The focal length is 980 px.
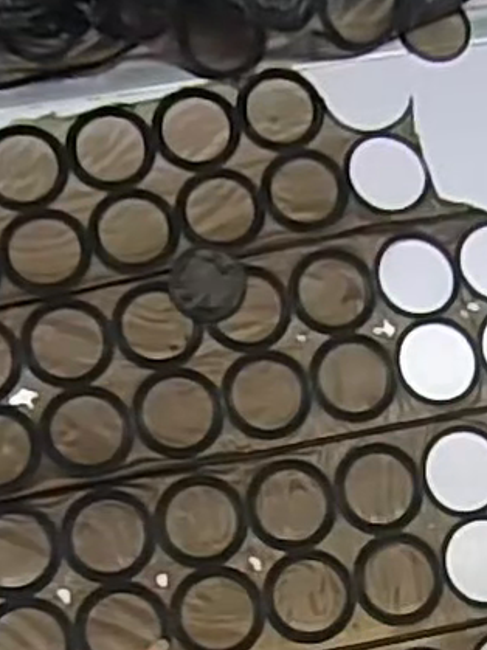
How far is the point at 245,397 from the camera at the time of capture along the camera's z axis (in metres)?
0.36

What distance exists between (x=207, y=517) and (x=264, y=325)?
0.245 ft

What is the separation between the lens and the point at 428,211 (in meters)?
0.39

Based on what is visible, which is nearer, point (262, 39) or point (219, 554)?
point (219, 554)

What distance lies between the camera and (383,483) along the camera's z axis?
0.35 m

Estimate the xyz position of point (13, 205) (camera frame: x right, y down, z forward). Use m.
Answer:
(-0.084, -0.042, 0.372)

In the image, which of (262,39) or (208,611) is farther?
(262,39)

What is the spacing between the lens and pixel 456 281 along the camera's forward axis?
0.38 metres

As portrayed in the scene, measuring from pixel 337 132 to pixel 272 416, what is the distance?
11.3cm

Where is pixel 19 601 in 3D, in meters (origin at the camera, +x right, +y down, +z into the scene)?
(-0.078, 0.095, 0.328)

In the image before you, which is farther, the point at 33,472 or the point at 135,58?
the point at 135,58

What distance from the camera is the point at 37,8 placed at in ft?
1.22

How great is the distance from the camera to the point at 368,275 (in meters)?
0.38

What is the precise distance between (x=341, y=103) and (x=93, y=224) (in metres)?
0.11

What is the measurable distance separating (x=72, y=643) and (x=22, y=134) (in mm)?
187

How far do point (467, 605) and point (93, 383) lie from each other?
0.16 meters

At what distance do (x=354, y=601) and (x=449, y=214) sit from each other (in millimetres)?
153

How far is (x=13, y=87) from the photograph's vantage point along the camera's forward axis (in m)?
0.39

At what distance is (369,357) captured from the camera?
365 millimetres

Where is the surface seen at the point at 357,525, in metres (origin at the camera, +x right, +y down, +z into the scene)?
(0.041, 0.072, 0.346)

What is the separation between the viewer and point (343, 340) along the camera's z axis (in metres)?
0.37
